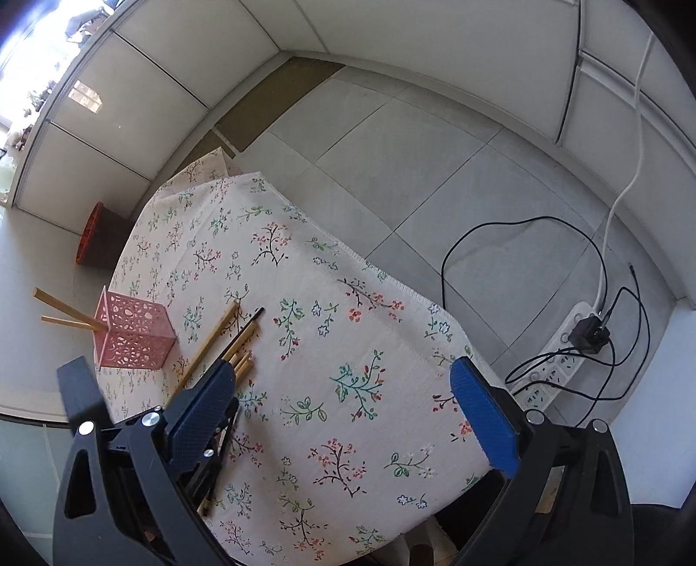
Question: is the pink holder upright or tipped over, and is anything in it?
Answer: It's upright with a couple of sticks in it.

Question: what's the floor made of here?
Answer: grey tiles

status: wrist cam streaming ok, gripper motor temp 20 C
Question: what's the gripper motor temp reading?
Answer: 20 C

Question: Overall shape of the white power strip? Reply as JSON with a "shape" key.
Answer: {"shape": "long rectangle"}

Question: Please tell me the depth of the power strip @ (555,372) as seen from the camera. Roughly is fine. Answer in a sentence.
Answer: The power strip @ (555,372) has a depth from the camera of 31 cm.

